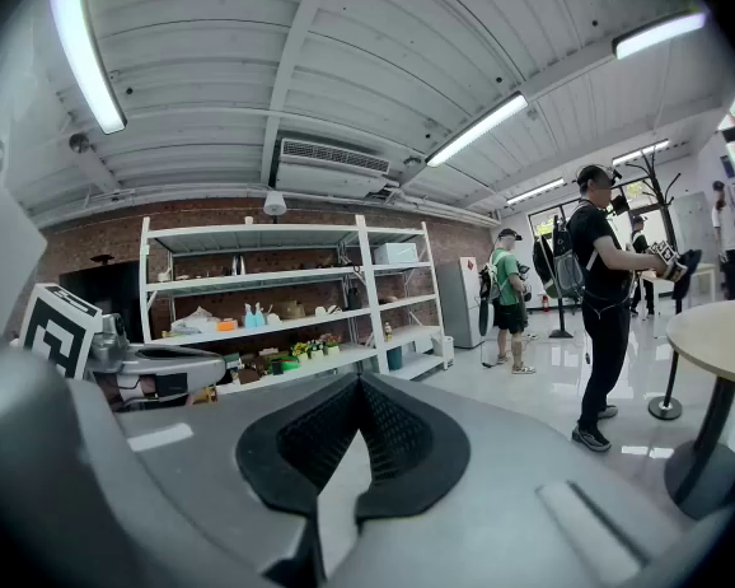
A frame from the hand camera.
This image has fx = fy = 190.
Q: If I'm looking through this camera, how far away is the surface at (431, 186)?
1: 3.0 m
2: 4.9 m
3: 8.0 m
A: 1: 3.0 m
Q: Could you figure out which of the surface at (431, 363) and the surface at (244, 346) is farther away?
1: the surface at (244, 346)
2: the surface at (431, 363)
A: 2: the surface at (431, 363)
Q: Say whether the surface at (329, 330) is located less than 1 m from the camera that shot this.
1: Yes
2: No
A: 2: No
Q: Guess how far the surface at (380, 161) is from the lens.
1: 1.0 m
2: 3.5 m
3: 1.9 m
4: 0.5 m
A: 3: 1.9 m
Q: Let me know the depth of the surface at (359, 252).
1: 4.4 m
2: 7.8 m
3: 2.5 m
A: 3: 2.5 m
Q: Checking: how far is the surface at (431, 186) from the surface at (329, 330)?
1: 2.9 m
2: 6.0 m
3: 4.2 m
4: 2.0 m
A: 1: 2.9 m
